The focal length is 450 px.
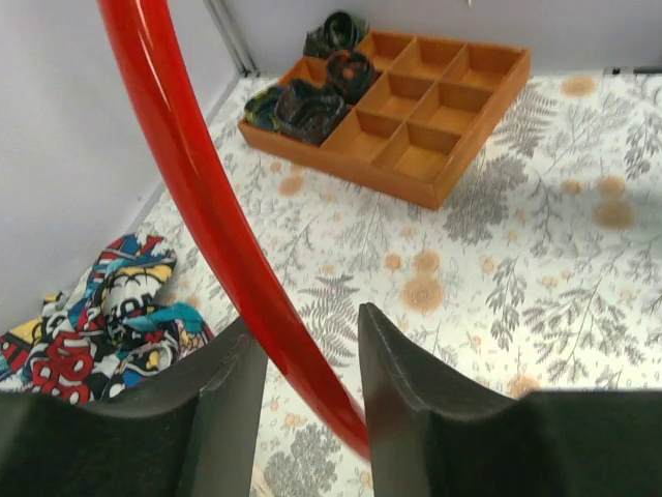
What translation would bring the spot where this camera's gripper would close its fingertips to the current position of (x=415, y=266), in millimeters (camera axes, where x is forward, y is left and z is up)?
(369, -103, -1)

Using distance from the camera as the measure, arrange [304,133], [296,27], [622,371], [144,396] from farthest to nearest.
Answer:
[296,27] > [304,133] > [622,371] > [144,396]

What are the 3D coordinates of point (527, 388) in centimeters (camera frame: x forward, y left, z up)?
(41.1, -18.1, -13.0)

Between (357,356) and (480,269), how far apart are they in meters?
0.17

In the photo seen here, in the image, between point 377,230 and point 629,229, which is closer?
point 629,229

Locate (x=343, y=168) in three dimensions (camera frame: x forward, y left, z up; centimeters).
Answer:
(60.5, -1.7, 10.8)

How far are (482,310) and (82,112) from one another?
60.2 cm

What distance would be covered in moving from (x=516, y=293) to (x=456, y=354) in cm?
9.1

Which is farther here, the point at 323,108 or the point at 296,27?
the point at 296,27

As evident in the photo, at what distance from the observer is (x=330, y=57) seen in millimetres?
668

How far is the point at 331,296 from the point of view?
20.78 inches

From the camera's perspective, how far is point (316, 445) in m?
0.44

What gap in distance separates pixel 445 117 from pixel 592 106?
18.2 centimetres

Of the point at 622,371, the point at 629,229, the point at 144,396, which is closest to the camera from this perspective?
the point at 144,396

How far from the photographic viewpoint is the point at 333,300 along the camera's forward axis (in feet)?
1.72

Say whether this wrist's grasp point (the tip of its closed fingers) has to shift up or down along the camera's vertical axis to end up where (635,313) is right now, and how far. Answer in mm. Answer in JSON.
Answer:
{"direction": "down", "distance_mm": 40}

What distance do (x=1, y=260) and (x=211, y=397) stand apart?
0.64 metres

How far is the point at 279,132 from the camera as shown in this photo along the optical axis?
655 millimetres

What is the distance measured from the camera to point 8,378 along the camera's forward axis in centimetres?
53.9

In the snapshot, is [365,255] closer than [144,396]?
No

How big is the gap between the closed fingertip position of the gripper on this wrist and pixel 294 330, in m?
0.04

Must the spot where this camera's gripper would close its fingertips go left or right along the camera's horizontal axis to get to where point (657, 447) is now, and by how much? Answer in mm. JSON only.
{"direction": "right", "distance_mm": 29}

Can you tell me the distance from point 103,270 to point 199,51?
0.44m

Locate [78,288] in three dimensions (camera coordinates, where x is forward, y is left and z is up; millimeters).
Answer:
(648, 376, -59)

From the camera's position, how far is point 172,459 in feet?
0.17

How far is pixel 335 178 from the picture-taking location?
2.081 feet

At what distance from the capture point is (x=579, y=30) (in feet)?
2.06
